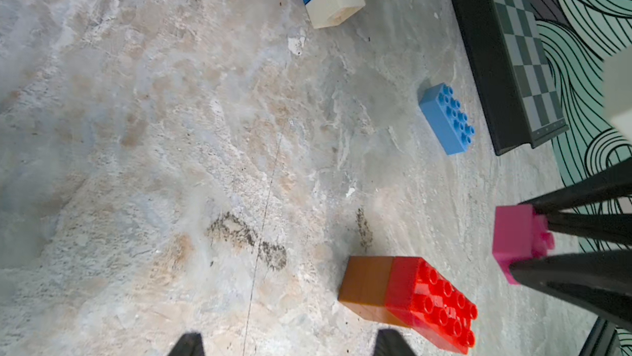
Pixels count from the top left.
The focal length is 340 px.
[INFO] lateral correction for the pink square plastic brick seen at 522,236: right
